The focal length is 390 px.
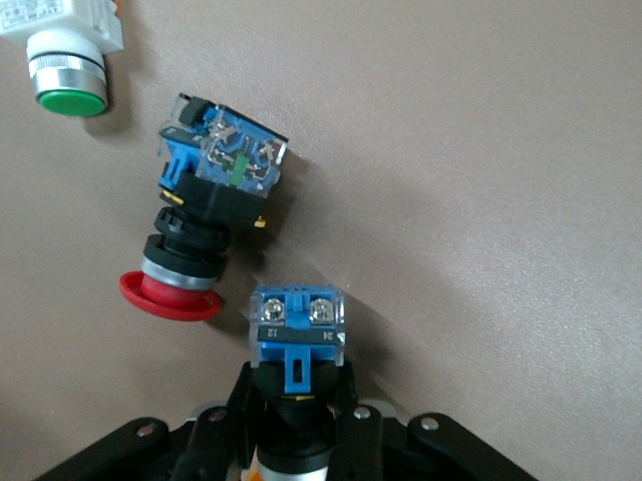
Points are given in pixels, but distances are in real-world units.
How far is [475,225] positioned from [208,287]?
0.342 feet

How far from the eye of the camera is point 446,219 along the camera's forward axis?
0.15m

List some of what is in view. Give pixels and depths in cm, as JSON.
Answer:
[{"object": "yellow button", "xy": [298, 327], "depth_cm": 12.2}]

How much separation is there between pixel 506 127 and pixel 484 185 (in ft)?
0.08

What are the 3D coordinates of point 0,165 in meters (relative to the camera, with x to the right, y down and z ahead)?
(-0.158, -0.037, 0.188)

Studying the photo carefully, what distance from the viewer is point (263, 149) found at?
0.14 m

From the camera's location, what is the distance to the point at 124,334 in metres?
0.18

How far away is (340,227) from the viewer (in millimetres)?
157

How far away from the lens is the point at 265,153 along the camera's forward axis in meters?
0.14

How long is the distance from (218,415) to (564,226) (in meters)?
0.14

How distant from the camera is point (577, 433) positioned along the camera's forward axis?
0.14 meters

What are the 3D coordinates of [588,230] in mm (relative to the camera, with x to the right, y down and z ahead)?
(96, -4, 140)

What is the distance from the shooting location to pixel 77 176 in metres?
0.18

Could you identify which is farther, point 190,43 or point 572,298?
point 190,43

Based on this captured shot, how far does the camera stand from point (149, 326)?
17.3cm

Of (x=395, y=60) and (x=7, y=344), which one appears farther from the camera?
(x=7, y=344)

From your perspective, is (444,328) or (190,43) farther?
(190,43)

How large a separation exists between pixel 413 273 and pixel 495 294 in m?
0.03
